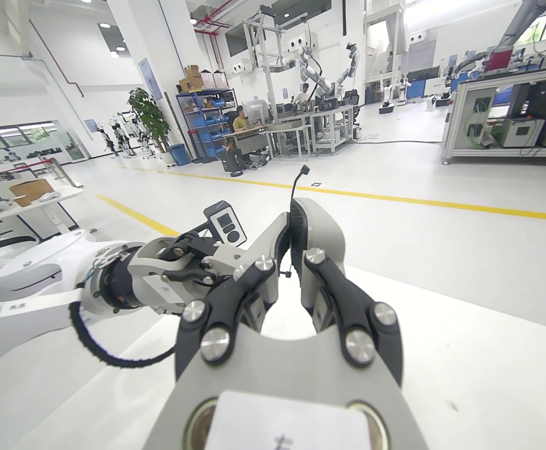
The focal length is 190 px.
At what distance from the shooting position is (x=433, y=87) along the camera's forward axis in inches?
207.58

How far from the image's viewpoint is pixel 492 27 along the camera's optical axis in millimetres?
4074

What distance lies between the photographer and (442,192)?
1.941 meters

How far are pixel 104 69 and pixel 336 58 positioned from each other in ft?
21.112

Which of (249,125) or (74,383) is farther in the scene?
(249,125)

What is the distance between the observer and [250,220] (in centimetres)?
212.3

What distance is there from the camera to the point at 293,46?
3.766 m

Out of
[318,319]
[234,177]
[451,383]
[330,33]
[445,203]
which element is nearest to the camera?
[318,319]

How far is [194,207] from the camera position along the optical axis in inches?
105.23

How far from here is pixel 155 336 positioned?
39.7 centimetres

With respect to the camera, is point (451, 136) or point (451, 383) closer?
point (451, 383)

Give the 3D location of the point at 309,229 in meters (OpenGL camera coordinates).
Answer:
(0.010, -0.010, -0.099)

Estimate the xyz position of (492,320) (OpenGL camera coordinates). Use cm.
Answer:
(35.0, -19.0, -32.7)

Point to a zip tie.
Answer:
(296, 184)

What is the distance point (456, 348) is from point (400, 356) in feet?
1.244

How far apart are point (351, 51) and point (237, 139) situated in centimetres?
276.9

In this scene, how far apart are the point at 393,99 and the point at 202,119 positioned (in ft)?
18.726

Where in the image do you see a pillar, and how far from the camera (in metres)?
[137,43], 3.899 metres

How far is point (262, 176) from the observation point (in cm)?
334.2
